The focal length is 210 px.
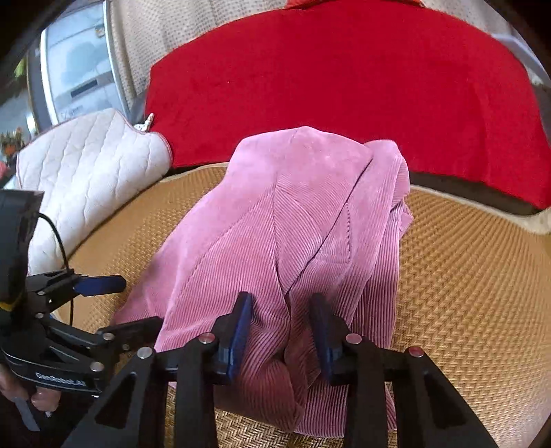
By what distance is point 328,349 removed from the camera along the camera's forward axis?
7.3 centimetres

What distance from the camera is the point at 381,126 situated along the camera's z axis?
369 mm

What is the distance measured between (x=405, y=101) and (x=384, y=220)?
0.405m

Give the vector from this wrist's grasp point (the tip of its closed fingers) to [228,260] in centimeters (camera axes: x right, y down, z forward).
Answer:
(-3.4, -2.4, 0.7)

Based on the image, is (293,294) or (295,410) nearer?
(295,410)

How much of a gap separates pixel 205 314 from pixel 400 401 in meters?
0.115

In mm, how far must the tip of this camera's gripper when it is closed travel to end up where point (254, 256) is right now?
31

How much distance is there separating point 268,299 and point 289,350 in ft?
0.104

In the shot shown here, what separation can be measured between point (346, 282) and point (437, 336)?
0.389 feet

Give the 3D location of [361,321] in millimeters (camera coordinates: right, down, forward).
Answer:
(49, 48, 112)

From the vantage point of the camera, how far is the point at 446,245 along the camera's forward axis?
20.4 centimetres

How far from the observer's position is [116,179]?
418 mm

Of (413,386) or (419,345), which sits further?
(419,345)

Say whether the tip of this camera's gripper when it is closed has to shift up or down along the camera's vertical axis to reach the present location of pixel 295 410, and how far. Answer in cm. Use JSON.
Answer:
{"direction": "down", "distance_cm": 4.8}

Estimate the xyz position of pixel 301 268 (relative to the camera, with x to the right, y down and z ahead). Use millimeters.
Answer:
(14, 16, 125)

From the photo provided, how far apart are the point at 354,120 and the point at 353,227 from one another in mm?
382

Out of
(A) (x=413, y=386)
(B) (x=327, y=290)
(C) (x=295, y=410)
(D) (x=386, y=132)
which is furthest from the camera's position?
(D) (x=386, y=132)

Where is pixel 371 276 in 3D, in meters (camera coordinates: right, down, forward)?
(0.058, 0.022, 0.122)

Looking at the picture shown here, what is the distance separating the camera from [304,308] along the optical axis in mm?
116

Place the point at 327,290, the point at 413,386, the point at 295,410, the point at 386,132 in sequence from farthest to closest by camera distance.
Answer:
1. the point at 386,132
2. the point at 327,290
3. the point at 295,410
4. the point at 413,386

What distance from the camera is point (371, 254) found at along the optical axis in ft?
0.400

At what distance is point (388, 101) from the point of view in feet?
1.125

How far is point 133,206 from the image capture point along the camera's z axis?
1.431ft

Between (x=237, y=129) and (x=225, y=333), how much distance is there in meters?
0.566

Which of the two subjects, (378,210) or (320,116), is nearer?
(378,210)

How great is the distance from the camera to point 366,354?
6.7 cm

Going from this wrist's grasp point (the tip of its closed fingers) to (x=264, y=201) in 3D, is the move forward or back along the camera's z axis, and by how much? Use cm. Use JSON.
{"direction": "forward", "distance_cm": 3.0}
